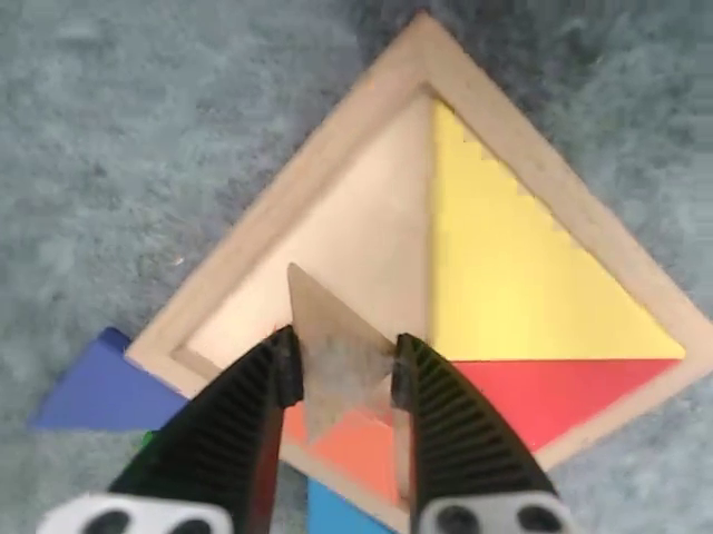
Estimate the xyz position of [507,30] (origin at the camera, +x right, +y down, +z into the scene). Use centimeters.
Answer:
(3.4, -5.0, 11.0)

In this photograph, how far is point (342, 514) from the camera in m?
0.181

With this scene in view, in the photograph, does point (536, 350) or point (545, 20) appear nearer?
point (545, 20)

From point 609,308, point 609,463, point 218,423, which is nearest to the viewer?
point 218,423

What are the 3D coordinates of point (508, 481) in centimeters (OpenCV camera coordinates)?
(2.5, 3.5, 8.2)

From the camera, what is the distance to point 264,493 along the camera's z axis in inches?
3.44

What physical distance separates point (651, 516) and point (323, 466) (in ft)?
0.435

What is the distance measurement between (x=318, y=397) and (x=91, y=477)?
10.9 centimetres

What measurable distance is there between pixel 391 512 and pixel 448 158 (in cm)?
12.9

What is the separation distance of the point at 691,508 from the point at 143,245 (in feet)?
0.722

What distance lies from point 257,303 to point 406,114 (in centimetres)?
6.2

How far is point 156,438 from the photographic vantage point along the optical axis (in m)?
0.087

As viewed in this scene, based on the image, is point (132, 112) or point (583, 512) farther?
point (583, 512)

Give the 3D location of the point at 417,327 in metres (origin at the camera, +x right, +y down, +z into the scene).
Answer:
(0.019, 0.019, 0.143)

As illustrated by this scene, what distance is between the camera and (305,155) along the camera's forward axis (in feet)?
0.377

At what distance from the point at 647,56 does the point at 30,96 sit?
0.454ft

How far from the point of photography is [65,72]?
0.111 m

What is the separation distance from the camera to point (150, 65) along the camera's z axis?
111 mm

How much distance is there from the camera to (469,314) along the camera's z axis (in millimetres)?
136

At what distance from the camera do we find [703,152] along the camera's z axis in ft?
0.416

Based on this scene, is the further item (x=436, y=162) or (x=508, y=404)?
(x=508, y=404)

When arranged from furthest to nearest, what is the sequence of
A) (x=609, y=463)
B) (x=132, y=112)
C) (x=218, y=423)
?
(x=609, y=463)
(x=132, y=112)
(x=218, y=423)

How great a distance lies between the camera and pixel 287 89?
0.114 m
